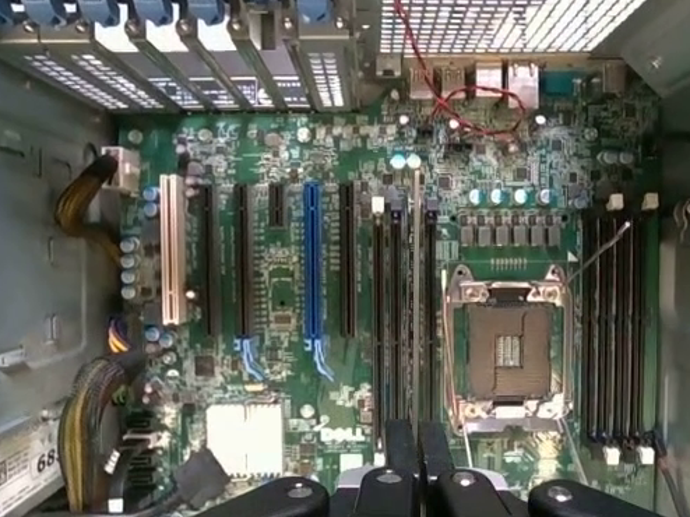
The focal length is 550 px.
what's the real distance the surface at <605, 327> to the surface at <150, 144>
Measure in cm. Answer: 28.9 cm
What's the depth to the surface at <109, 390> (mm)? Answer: 254 mm
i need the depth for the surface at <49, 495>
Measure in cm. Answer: 26.9 cm
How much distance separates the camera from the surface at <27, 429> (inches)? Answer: 9.9 in
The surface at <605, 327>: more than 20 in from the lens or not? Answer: nope
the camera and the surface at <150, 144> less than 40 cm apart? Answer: yep
